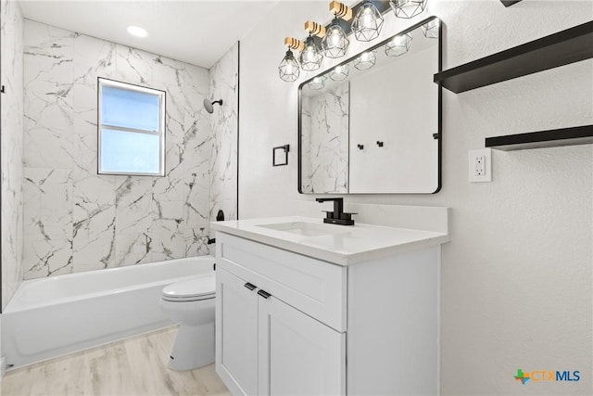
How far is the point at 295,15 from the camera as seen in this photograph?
6.67 feet

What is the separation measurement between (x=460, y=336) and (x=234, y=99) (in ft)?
8.39

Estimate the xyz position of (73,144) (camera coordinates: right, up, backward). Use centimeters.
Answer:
(-199, 48, -265)

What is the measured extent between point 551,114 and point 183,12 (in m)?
2.50

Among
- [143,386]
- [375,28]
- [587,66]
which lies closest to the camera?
[587,66]

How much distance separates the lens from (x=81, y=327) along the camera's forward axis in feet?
6.86

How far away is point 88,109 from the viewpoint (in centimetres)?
271

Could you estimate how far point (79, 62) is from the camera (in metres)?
2.67

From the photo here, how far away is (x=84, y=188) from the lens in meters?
2.71

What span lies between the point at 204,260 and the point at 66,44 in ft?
7.69

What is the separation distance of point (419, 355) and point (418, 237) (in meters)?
0.45

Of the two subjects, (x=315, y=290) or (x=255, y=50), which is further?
(x=255, y=50)

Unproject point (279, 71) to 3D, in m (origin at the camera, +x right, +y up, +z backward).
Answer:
(-0.12, 0.92, -2.16)

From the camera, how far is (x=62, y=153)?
8.53 feet

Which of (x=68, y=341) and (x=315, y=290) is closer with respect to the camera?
(x=315, y=290)

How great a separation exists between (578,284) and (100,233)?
3.29 meters

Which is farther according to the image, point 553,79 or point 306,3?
point 306,3

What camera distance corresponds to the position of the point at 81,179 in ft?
8.82

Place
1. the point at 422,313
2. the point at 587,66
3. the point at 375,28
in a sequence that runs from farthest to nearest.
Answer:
1. the point at 375,28
2. the point at 422,313
3. the point at 587,66

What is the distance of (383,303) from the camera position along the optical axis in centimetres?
99

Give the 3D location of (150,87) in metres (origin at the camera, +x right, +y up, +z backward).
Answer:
(-1.49, 1.12, -3.03)

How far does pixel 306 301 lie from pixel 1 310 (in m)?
2.10

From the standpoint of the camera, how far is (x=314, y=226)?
5.42 ft
